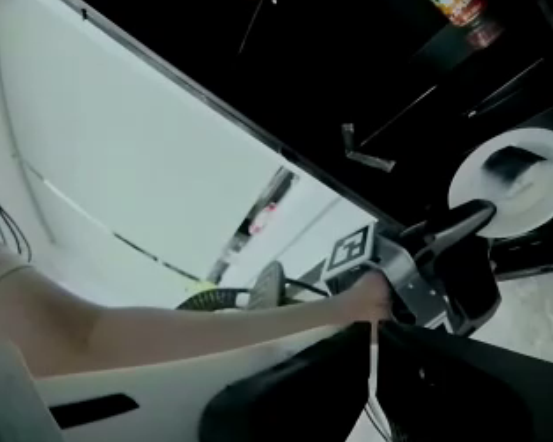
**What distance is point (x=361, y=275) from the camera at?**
244 millimetres.

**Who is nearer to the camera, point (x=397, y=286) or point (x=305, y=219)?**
Point (x=397, y=286).

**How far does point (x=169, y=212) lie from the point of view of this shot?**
1702 millimetres.

